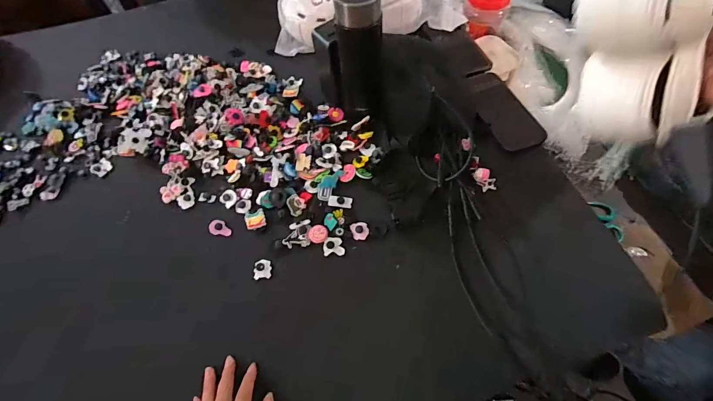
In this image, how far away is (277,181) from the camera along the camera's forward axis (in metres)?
0.53

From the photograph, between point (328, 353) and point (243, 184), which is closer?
point (328, 353)

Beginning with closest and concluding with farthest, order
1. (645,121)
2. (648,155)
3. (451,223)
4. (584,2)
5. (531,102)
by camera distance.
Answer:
1. (584,2)
2. (645,121)
3. (451,223)
4. (648,155)
5. (531,102)

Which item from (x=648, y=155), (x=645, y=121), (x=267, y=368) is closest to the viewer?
(x=645, y=121)

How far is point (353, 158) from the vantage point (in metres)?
0.56

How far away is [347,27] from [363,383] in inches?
17.70

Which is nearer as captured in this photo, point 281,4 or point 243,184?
point 243,184

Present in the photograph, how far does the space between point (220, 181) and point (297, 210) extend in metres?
0.14

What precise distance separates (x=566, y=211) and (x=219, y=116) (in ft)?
1.84

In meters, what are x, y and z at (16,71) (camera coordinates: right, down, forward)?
(-0.661, -0.252, 0.680)

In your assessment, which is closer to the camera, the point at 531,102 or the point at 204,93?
the point at 204,93

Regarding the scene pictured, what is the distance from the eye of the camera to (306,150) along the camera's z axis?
1.797 feet

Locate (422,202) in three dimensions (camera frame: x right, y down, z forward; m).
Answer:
(0.092, 0.002, 0.489)

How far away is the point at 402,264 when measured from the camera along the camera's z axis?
46.9cm

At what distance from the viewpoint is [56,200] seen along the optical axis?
1.850 feet

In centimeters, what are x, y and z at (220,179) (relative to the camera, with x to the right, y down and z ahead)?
(-21.7, -3.3, 55.7)

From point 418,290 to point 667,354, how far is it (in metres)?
0.53

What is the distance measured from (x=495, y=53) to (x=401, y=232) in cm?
47.8

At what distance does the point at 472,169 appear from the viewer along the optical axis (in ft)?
1.74

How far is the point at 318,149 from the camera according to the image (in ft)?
1.81

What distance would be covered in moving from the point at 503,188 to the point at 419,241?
0.506ft

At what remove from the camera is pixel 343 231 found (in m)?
0.49

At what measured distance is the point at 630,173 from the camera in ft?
2.07
